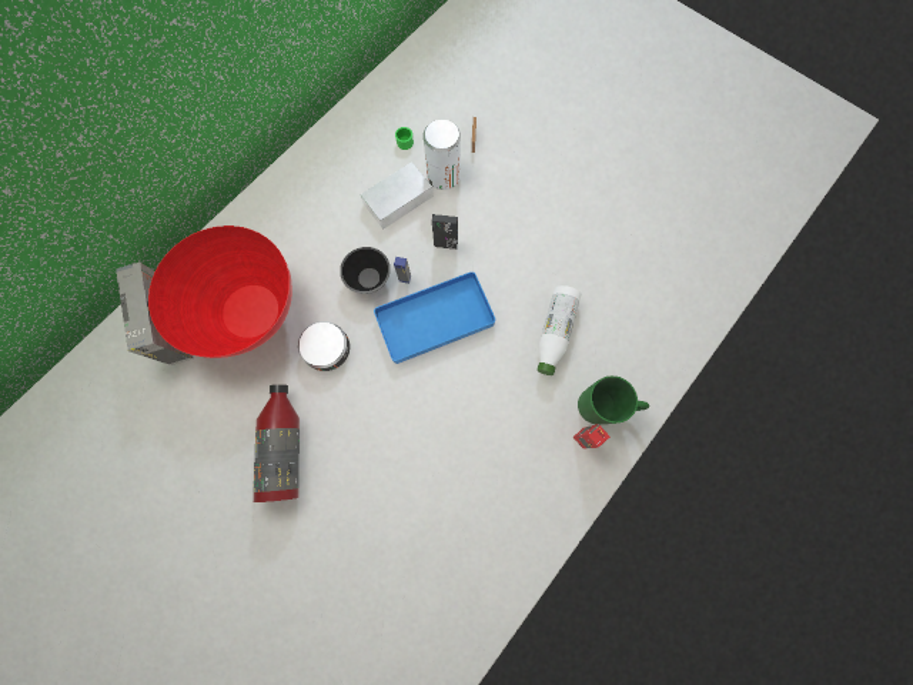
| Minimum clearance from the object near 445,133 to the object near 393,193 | 1.0 cm |
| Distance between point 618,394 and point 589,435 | 11.3 cm |
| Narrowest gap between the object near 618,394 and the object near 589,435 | 0.9 cm |
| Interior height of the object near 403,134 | 2.2 cm |
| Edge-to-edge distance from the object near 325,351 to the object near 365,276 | 6.5 cm |
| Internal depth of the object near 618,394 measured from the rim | 8.9 cm |
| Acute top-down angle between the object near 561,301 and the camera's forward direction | 18° |
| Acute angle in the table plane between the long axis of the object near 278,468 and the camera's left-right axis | 86° |
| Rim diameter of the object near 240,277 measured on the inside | 22.1 cm |
